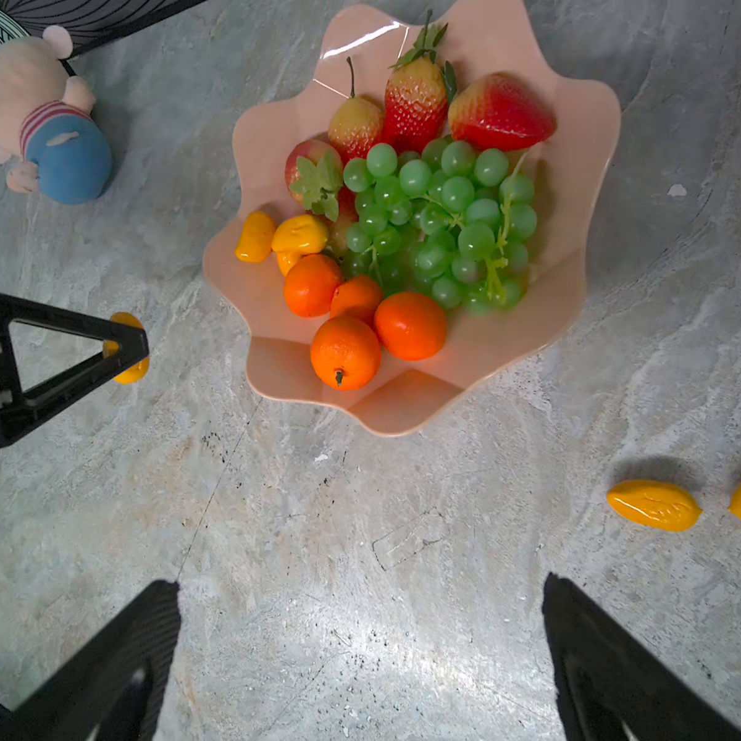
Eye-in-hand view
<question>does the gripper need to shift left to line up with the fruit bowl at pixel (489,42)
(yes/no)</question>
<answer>no</answer>
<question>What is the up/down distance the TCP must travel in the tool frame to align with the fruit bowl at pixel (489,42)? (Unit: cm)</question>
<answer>13.4 centimetres up</answer>
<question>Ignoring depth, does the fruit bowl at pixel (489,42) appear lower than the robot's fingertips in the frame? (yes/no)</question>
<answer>no</answer>
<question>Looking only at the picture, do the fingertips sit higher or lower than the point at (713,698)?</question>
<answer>higher</answer>
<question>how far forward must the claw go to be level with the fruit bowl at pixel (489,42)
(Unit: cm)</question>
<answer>approx. 22.5 centimetres</answer>
